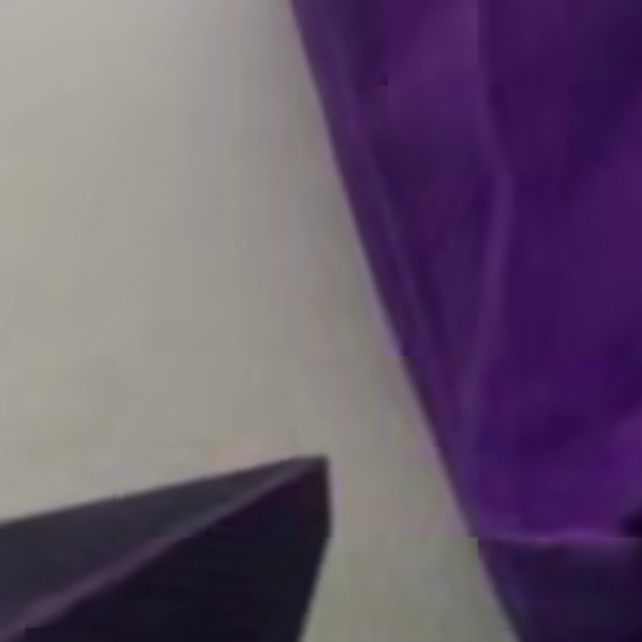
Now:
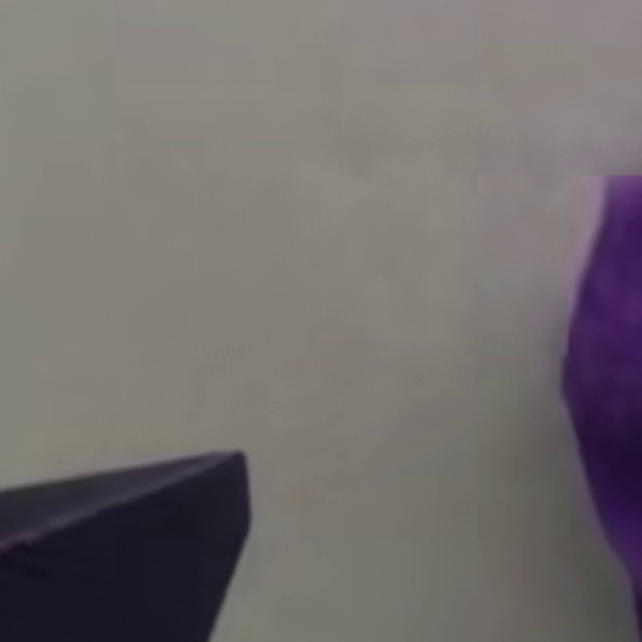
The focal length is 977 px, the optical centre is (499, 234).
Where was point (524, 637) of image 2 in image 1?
[197, 113]
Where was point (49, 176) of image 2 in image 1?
out of view
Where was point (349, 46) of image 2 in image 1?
out of view
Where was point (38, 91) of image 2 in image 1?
out of view
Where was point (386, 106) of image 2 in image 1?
out of view
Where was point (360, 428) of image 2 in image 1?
out of view
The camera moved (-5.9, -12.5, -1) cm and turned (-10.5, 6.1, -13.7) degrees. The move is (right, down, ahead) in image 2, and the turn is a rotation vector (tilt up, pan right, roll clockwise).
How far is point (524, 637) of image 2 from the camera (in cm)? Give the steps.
Same point in image 1: (197, 113)
Lens distortion: too large to triangulate
Estimated depth ≈ 14.9 cm
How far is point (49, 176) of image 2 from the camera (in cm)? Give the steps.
Same point in image 1: out of view, so can't triangulate
Estimated depth ≈ 15.9 cm
